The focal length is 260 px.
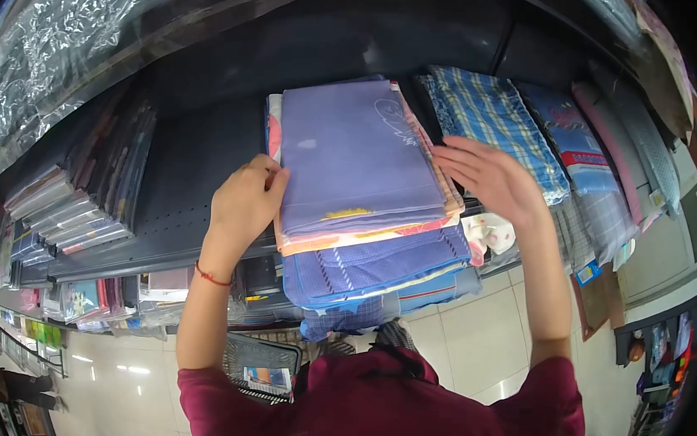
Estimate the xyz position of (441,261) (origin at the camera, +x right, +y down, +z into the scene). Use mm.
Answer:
(113, 52, 293)

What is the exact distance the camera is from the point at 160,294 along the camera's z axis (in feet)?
1.441

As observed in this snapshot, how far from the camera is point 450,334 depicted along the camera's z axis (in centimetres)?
132.1

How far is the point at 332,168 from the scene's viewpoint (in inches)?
13.37

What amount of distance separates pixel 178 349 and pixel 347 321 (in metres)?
0.612

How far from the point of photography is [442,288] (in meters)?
1.083

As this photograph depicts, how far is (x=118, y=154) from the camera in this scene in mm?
289

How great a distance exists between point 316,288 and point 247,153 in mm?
296

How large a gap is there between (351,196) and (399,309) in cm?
89.1

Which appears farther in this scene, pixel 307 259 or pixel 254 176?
pixel 307 259

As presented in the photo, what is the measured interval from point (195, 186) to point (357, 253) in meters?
0.299

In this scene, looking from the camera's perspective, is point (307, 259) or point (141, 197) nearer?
point (307, 259)

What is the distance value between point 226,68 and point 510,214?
66.2 centimetres

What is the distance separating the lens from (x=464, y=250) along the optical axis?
295 mm

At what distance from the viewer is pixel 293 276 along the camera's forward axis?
0.949 feet

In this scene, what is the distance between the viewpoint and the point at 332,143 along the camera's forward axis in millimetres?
361

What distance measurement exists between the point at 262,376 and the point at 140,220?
88.1 centimetres

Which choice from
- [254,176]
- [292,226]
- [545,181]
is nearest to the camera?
[254,176]

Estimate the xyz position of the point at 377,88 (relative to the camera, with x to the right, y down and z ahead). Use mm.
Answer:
(55, -227, 408)

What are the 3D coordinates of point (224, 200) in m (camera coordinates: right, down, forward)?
(-0.133, -0.020, 0.254)

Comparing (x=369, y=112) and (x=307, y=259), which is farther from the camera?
(x=369, y=112)

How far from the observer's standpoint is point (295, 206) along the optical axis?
0.311 metres

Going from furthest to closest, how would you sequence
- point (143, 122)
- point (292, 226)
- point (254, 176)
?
point (143, 122) → point (292, 226) → point (254, 176)
